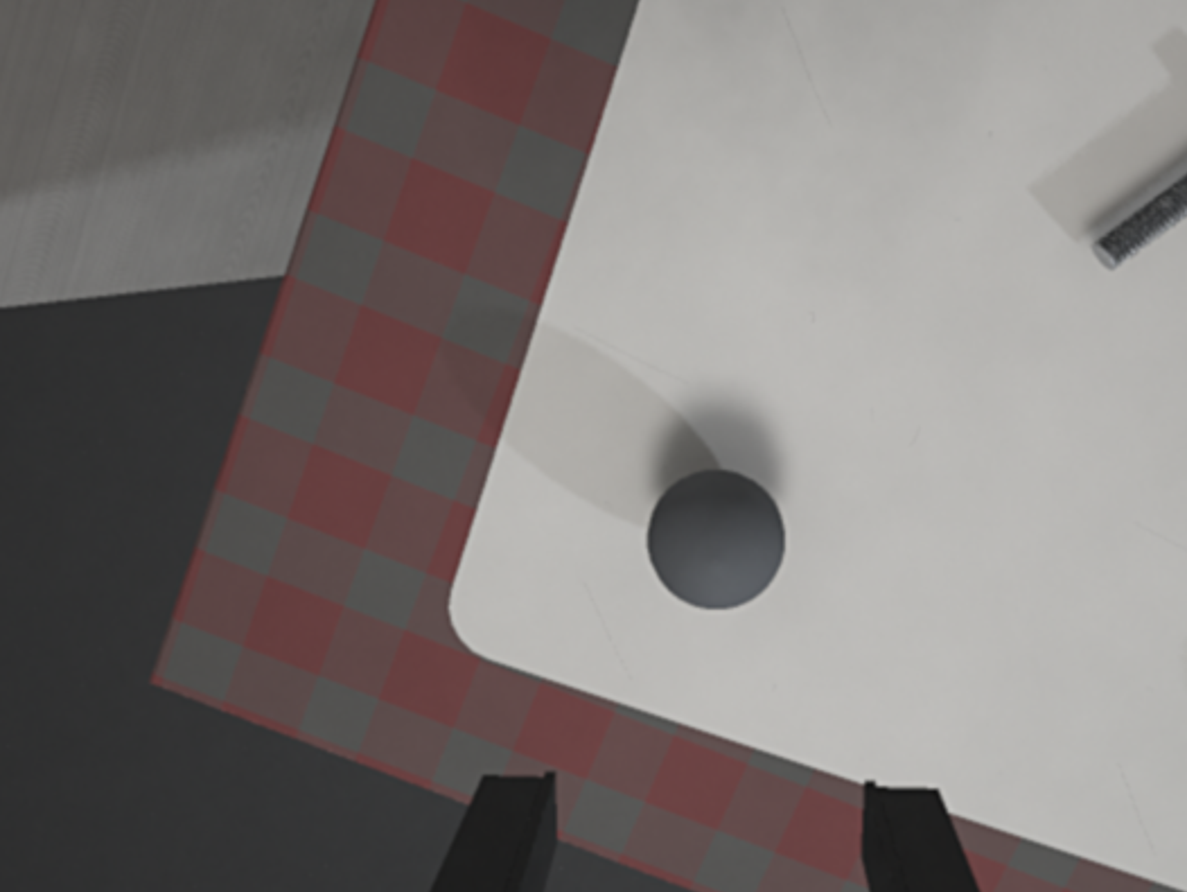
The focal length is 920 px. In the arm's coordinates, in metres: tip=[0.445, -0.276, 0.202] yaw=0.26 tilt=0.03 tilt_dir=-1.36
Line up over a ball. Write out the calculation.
Ball: at (716, 538)
Going straight down, the gripper lands at: (714, 569)
Offset right in the picture ≈ 0.001 m
Offset up in the picture ≈ 0.008 m
Picture right, in the arm's axes = (cos(yaw), sin(yaw)) = (cos(0.26), sin(0.26)) = (0.966, 0.257)
Picture up, in the arm's axes = (-sin(yaw), cos(yaw)) = (-0.257, 0.966)
Move = offset right × picture right + offset up × picture up = 0.001 × (0.966, 0.257) + 0.008 × (-0.257, 0.966) = (-0.001, 0.008) m
Target = tip + move = (0.445, -0.276) + (-0.001, 0.008) = (0.444, -0.268) m
Length of the move = √((-0.001)² + 0.008²) = 0.008 m
Lined up to begin with (within 0.02 m)? 0.008 < 0.02, so yes
